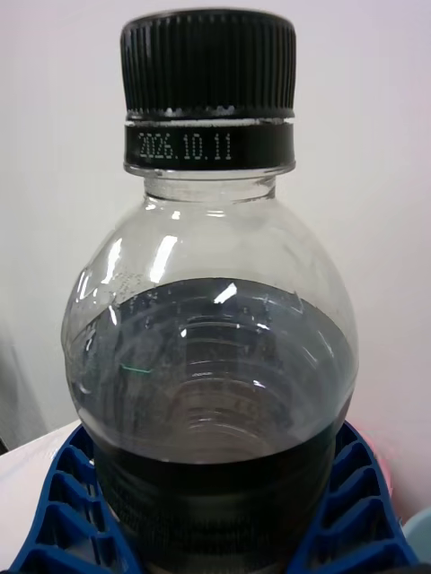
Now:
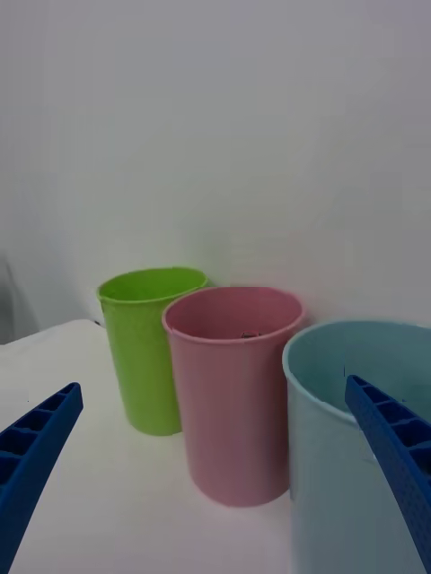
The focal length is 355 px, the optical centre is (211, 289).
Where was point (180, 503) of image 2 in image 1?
out of view
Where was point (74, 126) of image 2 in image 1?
[80, 214]
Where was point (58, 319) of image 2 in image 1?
[64, 412]
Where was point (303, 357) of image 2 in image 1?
out of view
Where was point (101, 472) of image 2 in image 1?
out of view
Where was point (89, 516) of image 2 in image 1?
out of view
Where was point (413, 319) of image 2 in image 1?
out of view
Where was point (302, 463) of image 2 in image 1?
out of view
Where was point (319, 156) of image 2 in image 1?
[382, 260]
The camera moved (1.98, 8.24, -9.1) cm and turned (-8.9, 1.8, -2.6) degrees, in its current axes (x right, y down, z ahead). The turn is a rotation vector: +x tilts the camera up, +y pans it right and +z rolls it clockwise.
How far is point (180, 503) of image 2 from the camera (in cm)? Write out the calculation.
Match in image 1: out of view, so can't triangulate
Depth by eye ~ 42.2 cm
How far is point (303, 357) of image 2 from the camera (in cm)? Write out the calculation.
Match in image 1: out of view, so can't triangulate
Depth by eye ~ 33.6 cm
